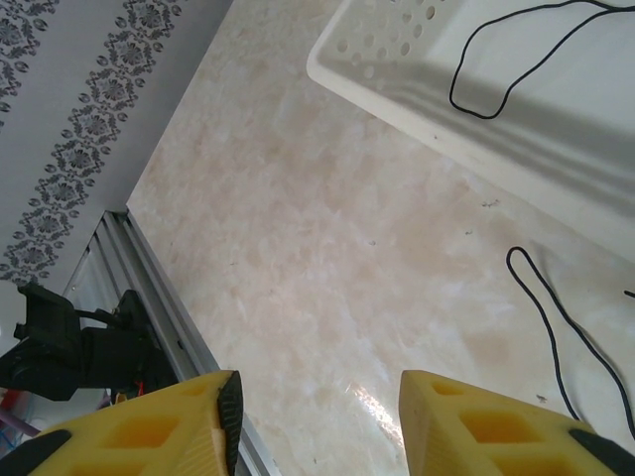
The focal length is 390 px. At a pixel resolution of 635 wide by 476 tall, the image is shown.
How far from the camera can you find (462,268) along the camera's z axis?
237 mm

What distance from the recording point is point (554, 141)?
0.219m

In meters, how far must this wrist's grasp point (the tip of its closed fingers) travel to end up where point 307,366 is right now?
0.208

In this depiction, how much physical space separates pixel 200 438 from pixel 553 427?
2.34 inches

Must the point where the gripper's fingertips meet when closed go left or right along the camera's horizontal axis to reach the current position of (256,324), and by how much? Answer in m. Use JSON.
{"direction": "left", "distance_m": 0.054}

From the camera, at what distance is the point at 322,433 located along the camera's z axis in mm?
268

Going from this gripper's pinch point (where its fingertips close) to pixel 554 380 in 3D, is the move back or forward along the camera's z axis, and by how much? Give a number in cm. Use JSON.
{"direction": "forward", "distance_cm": 9.8}

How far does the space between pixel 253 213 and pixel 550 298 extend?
0.266 meters

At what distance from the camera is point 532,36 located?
243mm

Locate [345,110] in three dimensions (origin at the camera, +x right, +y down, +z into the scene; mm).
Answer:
(24, -115, 340)

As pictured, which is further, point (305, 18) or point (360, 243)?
point (305, 18)

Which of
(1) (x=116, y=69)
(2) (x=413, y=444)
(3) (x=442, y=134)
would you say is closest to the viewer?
(2) (x=413, y=444)

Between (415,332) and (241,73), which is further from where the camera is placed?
(241,73)

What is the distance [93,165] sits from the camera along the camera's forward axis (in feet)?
2.005

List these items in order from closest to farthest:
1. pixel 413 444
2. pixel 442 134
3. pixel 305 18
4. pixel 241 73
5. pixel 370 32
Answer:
pixel 413 444, pixel 442 134, pixel 370 32, pixel 305 18, pixel 241 73

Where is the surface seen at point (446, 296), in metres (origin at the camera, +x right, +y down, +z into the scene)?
(0.079, 0.033, 0.238)

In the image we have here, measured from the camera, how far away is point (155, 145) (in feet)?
2.132

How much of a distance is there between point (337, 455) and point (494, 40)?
29.7 centimetres

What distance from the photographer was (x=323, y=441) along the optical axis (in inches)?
10.44

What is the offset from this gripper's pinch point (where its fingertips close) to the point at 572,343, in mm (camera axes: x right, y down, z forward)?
(125, 15, 97)

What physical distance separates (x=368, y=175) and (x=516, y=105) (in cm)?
11.0

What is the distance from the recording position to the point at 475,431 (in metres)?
0.072

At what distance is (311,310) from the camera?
304 millimetres

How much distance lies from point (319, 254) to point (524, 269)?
151 millimetres

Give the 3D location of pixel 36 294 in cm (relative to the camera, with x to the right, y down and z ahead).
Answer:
(-26.3, 4.8, 36.0)

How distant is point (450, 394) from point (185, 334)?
1.243ft

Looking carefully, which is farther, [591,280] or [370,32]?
[370,32]
